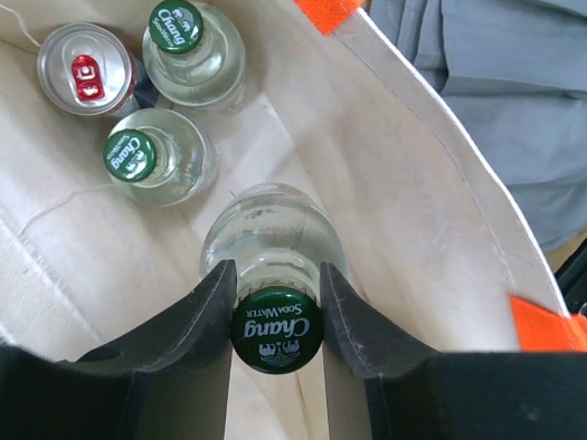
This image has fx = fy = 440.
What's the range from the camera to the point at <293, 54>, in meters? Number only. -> 0.275
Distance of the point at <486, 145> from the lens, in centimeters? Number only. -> 36.7
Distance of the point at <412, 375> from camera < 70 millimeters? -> Yes
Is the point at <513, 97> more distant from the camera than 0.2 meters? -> Yes
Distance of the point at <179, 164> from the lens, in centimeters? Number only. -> 26.1
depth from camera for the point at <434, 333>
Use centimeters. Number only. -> 27.0
